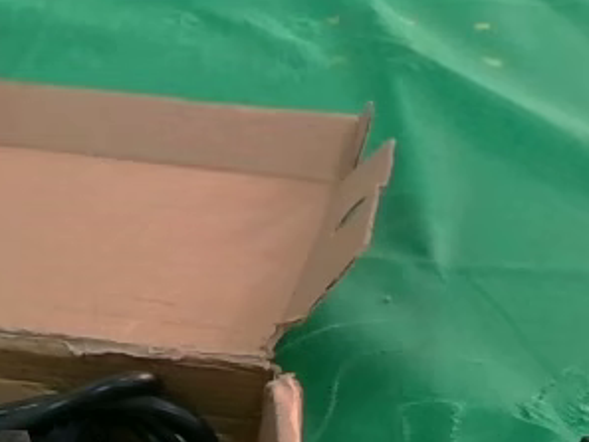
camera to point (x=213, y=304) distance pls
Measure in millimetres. 318 millimetres.
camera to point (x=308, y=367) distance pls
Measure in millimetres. 315 millimetres.
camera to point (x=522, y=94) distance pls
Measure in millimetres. 486 millimetres.
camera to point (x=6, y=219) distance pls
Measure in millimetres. 368 millimetres.
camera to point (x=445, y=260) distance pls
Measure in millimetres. 365 millimetres.
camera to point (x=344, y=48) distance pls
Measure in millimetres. 538 millimetres.
